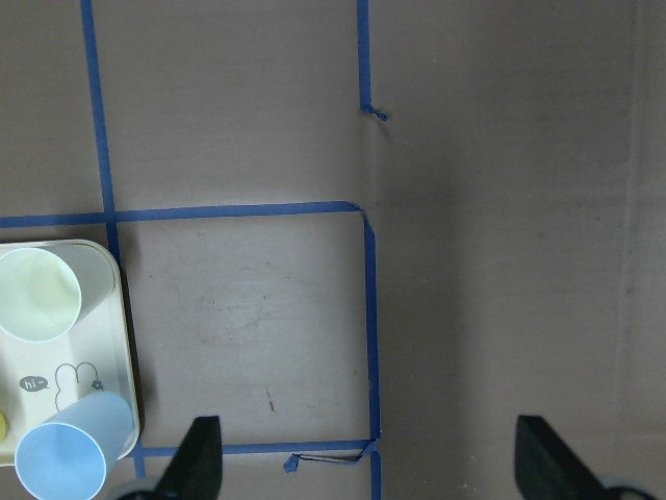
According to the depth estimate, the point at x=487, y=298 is 46 centimetres from the camera.
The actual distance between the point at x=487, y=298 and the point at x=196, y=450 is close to 38 centimetres.
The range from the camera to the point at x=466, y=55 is 42 centimetres.
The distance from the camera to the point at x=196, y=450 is 12 centimetres.
